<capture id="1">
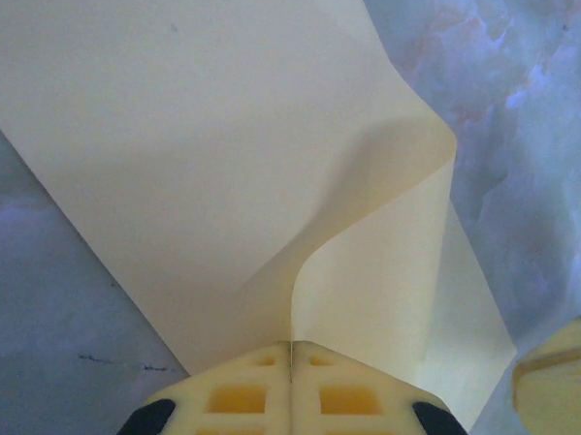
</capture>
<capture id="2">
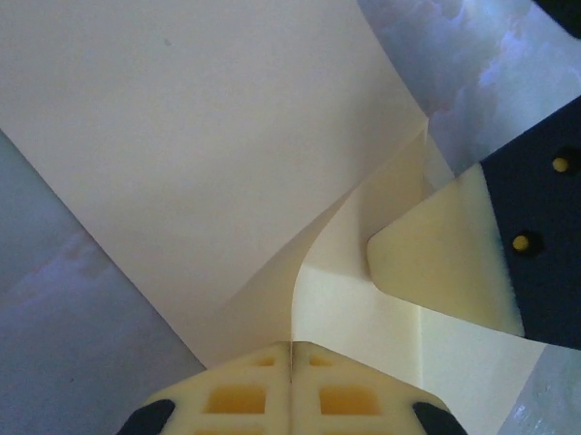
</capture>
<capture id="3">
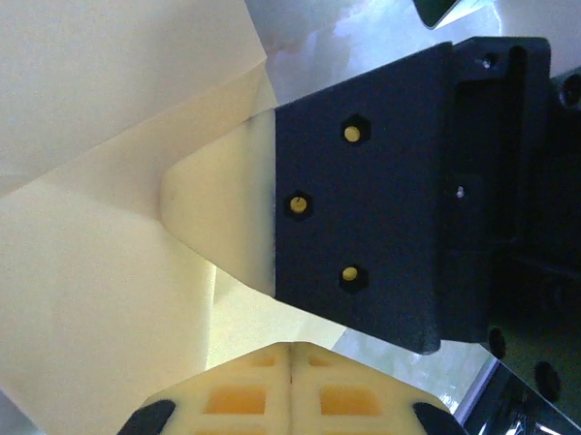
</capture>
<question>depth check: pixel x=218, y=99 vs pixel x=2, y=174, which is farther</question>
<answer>pixel x=218, y=99</answer>
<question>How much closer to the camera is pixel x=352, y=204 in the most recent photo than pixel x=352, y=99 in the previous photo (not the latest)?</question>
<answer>4 centimeters</answer>
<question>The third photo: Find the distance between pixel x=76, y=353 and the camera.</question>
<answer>9 centimeters</answer>
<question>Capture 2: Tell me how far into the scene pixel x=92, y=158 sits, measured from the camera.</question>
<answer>8 centimeters</answer>
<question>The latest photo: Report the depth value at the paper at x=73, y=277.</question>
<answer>9 centimeters</answer>
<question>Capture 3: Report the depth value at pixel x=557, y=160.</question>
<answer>7 centimeters</answer>
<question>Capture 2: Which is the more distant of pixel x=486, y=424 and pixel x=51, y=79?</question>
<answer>pixel x=486, y=424</answer>
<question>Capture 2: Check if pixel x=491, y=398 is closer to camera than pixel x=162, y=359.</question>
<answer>no</answer>
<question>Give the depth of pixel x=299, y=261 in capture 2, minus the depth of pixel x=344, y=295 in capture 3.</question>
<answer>3 centimeters</answer>
